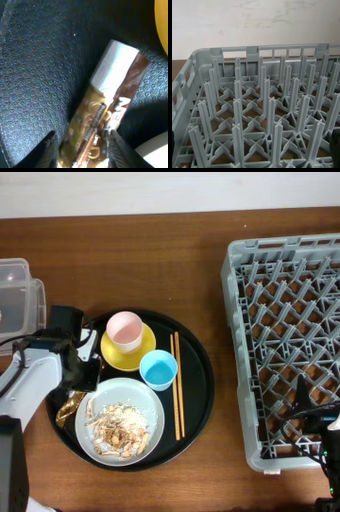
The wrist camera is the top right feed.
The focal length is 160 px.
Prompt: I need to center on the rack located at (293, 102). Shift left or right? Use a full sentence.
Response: Relative to the gripper, the rack located at (293, 102) is on the right.

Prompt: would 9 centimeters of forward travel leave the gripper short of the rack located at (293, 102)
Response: Yep

